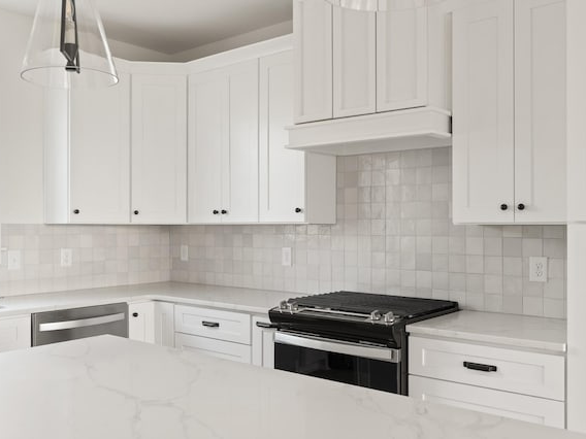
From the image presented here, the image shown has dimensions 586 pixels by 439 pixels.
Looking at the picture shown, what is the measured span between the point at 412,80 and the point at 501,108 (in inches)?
17.1

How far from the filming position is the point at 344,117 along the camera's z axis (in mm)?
3015

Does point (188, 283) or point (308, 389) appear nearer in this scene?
point (308, 389)

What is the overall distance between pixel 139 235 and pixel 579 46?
3235 mm

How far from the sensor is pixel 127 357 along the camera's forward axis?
5.79ft

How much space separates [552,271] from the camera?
2831 mm

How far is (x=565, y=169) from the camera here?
7.97ft

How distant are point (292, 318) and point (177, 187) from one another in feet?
4.90

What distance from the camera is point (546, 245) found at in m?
2.85

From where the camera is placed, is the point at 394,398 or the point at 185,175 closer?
the point at 394,398

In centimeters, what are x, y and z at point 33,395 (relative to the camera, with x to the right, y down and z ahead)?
(-60, 41, 141)

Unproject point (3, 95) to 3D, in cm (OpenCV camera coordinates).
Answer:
(-175, -75, 367)

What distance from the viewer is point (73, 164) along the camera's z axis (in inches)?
147

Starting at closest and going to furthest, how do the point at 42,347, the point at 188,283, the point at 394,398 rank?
1. the point at 394,398
2. the point at 42,347
3. the point at 188,283

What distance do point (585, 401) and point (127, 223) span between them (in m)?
2.85

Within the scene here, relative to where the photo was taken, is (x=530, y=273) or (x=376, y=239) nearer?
(x=530, y=273)

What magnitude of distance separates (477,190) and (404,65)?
2.22 ft

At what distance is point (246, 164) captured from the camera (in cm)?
369

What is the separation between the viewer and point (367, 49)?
9.63 ft

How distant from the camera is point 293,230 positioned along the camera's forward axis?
3.88 metres

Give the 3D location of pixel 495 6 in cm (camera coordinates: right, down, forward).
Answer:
(89, -93, 263)

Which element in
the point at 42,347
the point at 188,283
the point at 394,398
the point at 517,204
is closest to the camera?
the point at 394,398

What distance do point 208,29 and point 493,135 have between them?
7.53 ft
